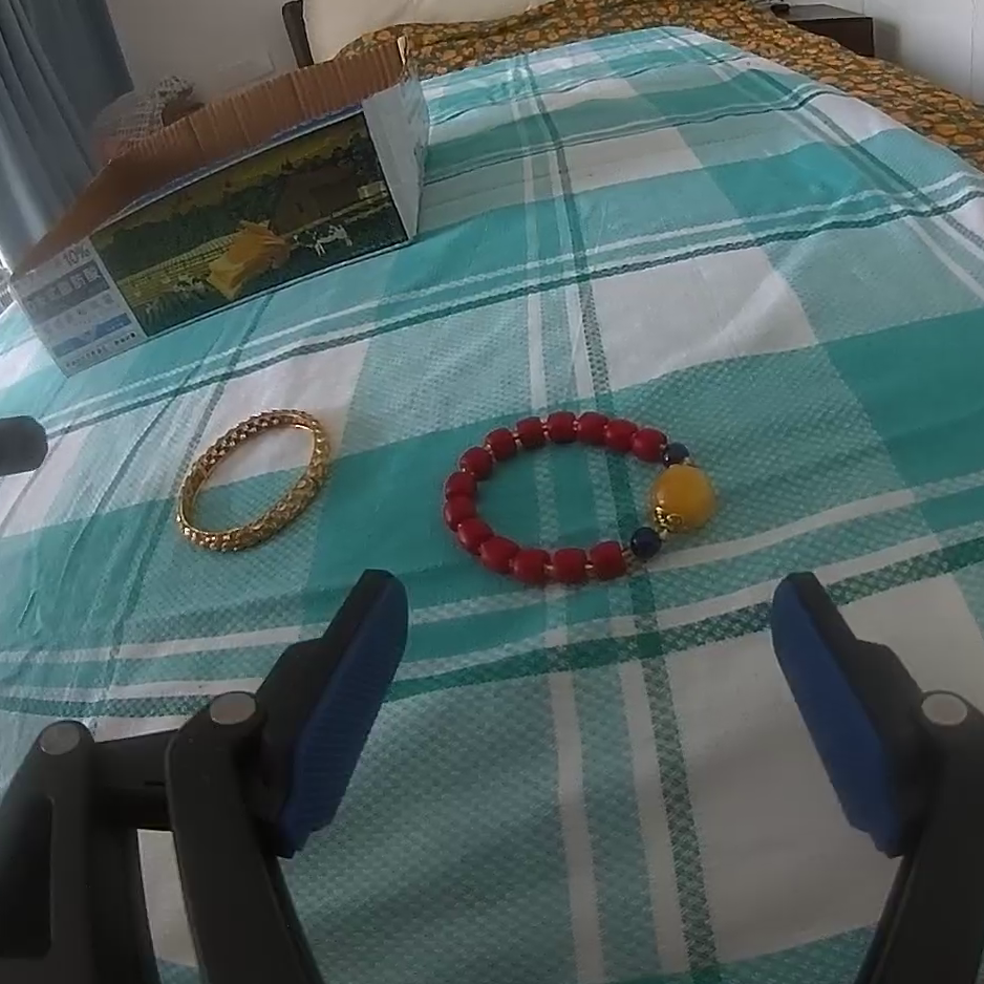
To bring the large yellow bead at (682, 495) to the middle of the view, should the image content be dragged left or right? left
After a horizontal flip (left swapped with right), which half of the image would the part of the cardboard box at (292, 178) be in, left or right? right
